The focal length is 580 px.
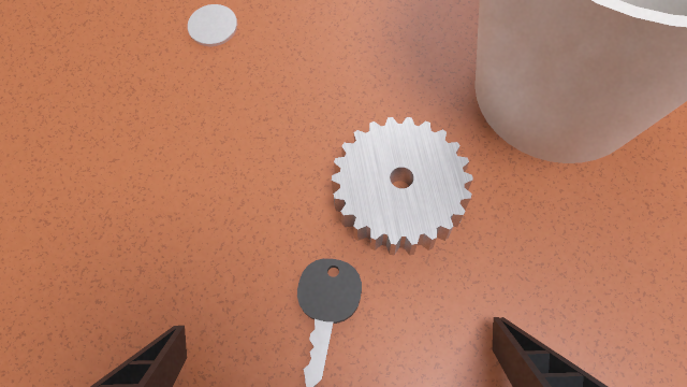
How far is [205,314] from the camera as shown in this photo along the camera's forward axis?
0.191 meters

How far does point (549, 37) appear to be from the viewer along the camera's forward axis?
0.146m

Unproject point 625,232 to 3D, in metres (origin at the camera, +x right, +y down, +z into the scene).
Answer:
(0.097, 0.013, 0.199)

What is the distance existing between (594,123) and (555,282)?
54 mm

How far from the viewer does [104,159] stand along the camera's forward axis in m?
0.215

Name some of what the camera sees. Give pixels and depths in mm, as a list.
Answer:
- cup [579, 72]: 151 mm
- coin [212, 25]: 237 mm
- key [326, 306]: 188 mm
- gear [395, 206]: 192 mm

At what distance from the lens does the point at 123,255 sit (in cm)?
20.0

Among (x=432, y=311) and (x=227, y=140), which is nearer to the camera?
(x=432, y=311)

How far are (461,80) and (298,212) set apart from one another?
8.2 cm

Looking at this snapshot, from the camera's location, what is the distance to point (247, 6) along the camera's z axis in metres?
0.243

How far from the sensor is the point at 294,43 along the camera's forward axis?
0.769 ft

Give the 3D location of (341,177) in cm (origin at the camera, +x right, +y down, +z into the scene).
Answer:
(-0.1, -0.5, 19.7)

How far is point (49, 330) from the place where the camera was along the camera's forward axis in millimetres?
191

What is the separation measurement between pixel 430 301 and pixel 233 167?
0.281 feet

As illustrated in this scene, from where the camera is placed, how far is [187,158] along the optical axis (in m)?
0.215

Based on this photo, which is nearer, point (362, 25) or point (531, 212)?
point (531, 212)

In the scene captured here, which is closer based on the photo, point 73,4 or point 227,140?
point 227,140

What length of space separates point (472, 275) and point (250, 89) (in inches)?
4.32
